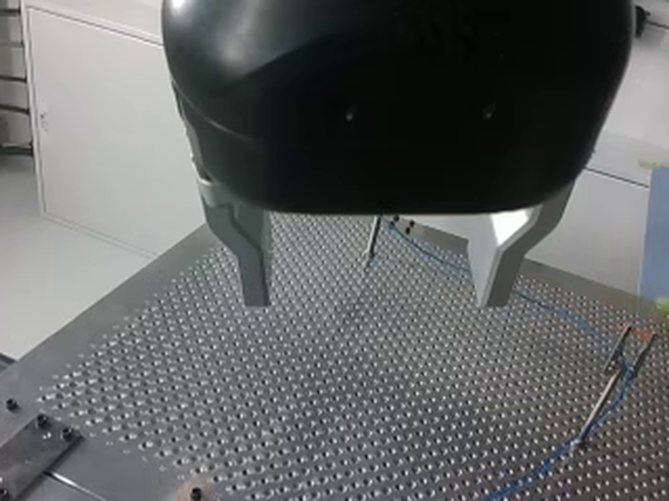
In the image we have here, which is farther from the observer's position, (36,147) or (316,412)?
(36,147)

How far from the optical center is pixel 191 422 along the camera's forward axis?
2.123 ft

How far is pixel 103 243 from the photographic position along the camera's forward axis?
2.10 m

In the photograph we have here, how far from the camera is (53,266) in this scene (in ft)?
6.40

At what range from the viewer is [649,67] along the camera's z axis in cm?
150.3

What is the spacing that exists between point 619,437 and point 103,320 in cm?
62.7

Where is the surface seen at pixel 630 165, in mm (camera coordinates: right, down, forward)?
(665, -190, 1451)

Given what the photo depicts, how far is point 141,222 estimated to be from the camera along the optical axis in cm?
200.7

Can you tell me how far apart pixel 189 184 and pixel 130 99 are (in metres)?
0.28

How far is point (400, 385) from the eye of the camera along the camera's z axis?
2.477 feet

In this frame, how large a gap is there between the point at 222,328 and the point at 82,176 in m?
1.42

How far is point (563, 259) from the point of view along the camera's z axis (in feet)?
4.99

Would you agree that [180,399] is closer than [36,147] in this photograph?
Yes

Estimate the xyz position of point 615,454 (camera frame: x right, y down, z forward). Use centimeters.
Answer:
(31.8, 23.1, 72.1)

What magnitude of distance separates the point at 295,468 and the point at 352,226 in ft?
1.71

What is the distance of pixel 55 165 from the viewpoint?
2.02 m

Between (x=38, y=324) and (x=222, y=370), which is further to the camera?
(x=38, y=324)

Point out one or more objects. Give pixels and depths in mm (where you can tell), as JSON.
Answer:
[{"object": "thin post", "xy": [371, 247], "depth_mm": 994}, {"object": "blue cable", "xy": [544, 305]}, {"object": "clip-topped post", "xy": [630, 349]}]
